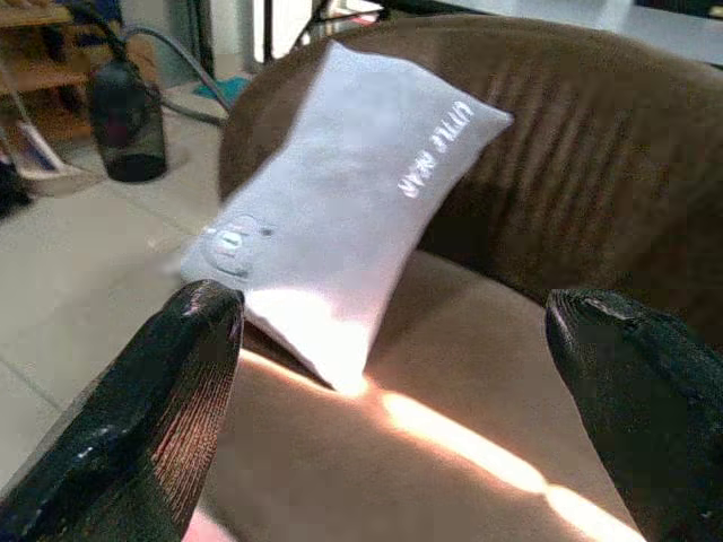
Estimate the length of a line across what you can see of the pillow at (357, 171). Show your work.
Actual size ≈ 37.3 cm
Edges: (265, 332), (418, 67)
Apparent size = √((418 - 265)² + (332 - 67)²) = 306 px
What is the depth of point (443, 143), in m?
0.549
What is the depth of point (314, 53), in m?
0.673
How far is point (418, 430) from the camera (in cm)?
48.3
